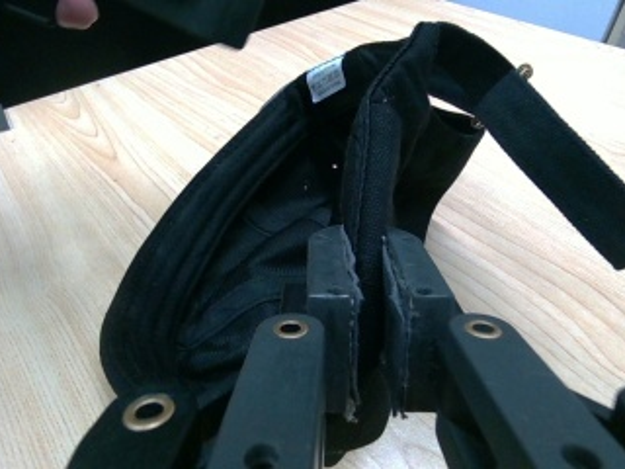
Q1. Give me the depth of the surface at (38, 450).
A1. 6.6 inches

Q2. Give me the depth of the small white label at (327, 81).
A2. 8.8 inches

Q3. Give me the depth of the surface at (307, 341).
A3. 2.7 inches

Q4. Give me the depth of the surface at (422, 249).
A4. 3.7 inches

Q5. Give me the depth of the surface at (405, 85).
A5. 4.8 inches

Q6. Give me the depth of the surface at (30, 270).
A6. 9.3 inches

